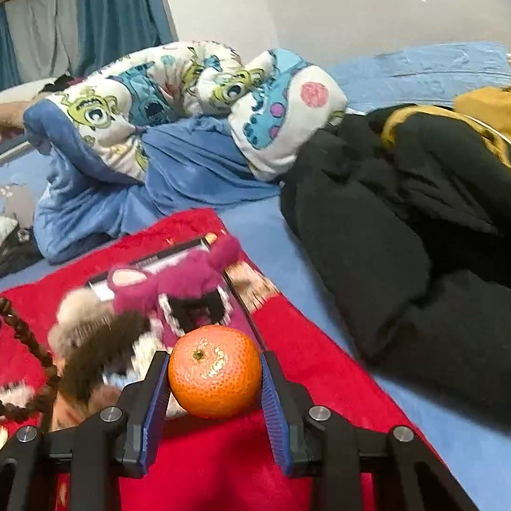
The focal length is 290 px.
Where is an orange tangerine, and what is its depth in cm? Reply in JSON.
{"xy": [215, 375], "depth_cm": 9.8}
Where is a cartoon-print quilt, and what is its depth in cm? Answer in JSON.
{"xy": [168, 103], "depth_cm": 90.4}
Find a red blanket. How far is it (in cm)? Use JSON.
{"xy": [215, 483], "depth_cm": 16.7}
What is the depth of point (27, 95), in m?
0.953
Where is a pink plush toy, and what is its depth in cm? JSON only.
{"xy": [168, 281], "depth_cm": 30.4}
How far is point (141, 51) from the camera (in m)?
0.780
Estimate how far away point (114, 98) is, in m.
0.711
